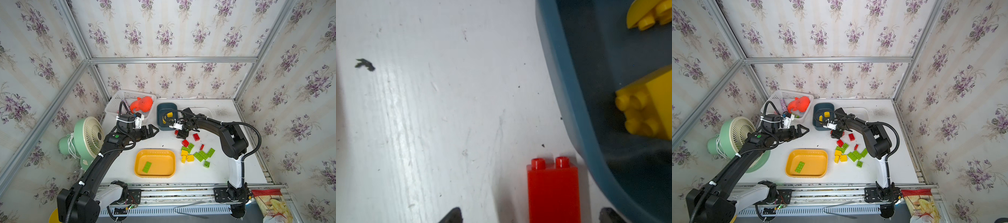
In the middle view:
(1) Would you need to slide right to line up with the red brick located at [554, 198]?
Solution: Yes
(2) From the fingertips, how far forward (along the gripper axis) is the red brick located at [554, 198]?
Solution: 0.7 inches
